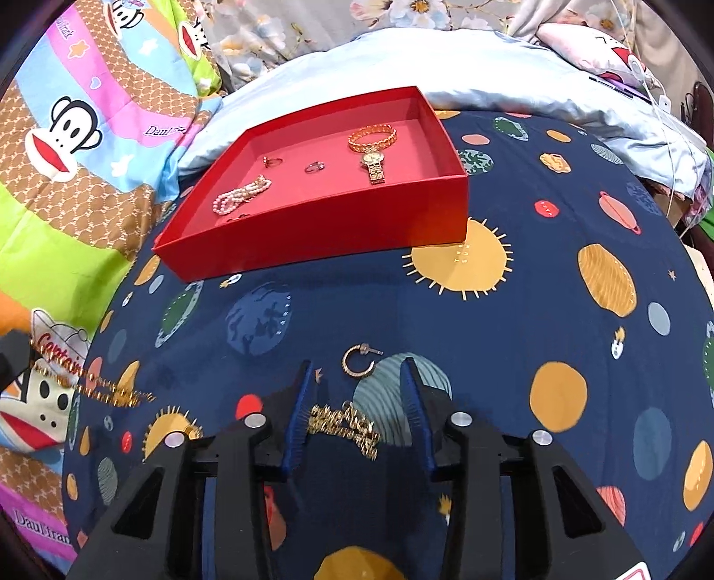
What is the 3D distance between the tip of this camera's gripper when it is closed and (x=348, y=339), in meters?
0.03

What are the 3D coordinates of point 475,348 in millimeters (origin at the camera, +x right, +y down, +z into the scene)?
(60, 24, 131)

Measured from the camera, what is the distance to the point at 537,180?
0.616ft

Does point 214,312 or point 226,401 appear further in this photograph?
point 214,312

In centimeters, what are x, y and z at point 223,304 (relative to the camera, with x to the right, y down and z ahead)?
(-10.3, 0.3, 19.4)

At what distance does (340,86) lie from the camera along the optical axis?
0.37 metres

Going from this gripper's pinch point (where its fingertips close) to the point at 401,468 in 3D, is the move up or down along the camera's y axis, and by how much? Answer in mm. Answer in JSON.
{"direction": "down", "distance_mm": 41}

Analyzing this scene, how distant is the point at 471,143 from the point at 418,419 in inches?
10.77

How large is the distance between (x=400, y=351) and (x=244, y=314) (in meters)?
0.10

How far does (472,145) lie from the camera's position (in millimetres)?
236

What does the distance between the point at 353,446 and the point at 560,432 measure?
10.2 centimetres

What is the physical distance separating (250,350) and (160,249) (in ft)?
0.40

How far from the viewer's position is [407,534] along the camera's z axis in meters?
0.09

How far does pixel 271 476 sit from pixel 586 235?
0.23 meters

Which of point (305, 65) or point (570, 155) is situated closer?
point (570, 155)

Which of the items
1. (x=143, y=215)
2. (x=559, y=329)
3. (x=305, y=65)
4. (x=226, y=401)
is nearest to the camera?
(x=559, y=329)

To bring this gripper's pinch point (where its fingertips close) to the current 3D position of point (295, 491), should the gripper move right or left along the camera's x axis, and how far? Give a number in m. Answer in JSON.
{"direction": "left", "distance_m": 0.033}

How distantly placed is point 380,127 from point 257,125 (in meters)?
0.17

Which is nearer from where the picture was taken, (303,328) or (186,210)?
(303,328)

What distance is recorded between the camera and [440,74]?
0.33 m

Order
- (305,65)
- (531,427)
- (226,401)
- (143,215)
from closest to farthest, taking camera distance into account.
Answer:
(531,427) < (226,401) < (143,215) < (305,65)

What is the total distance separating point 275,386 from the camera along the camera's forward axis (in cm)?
14.8

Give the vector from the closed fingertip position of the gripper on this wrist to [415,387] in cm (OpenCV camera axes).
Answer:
(2.0, -0.4, -3.1)

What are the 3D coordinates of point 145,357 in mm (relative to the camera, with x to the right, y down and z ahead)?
(-189, 51, 189)

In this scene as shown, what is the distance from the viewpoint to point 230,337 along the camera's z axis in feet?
0.55

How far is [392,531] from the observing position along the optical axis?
0.304 ft

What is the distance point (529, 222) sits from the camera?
6.48 inches
